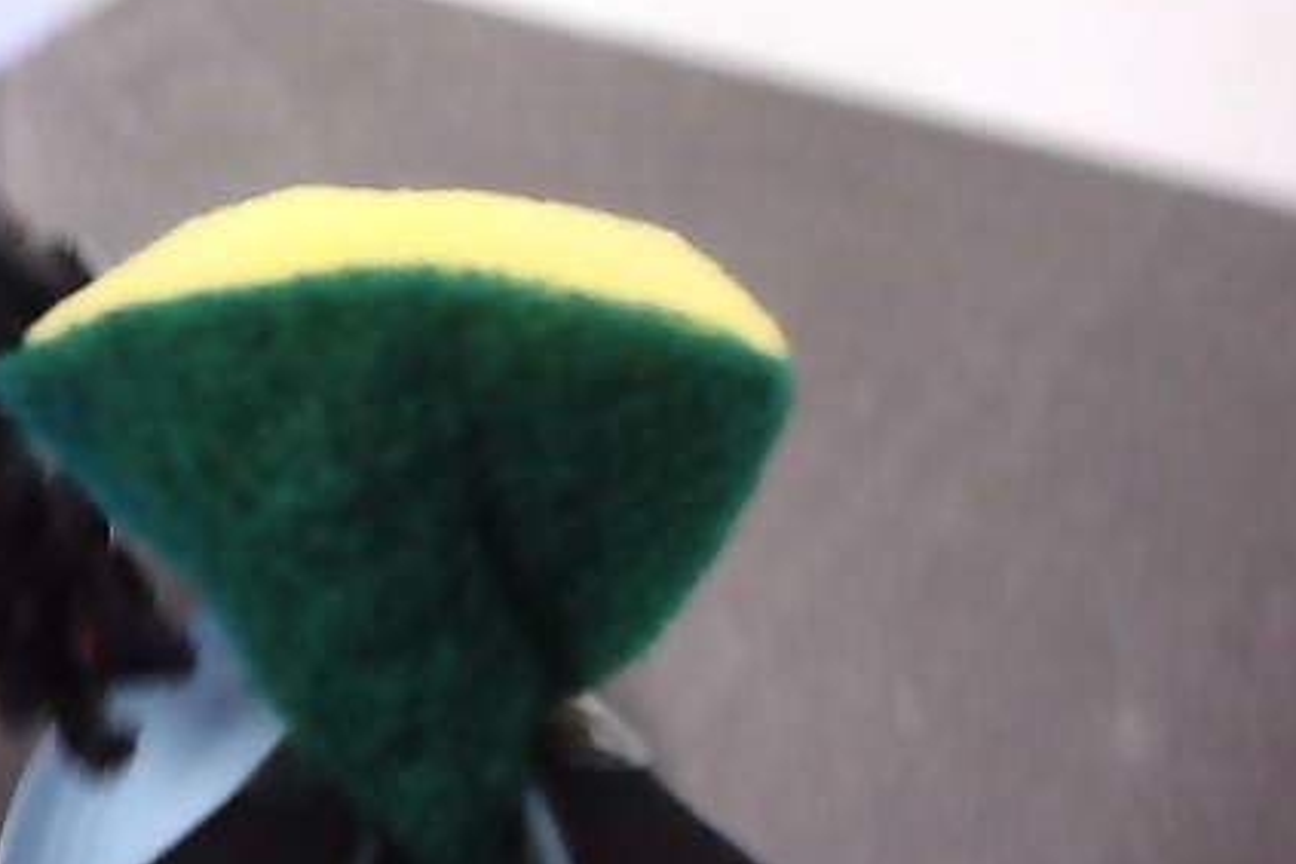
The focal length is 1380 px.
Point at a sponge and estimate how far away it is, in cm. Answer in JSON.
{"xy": [439, 436], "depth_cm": 8.8}
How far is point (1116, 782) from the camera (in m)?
0.477
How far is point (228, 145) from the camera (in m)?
0.829
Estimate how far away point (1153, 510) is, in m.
0.556
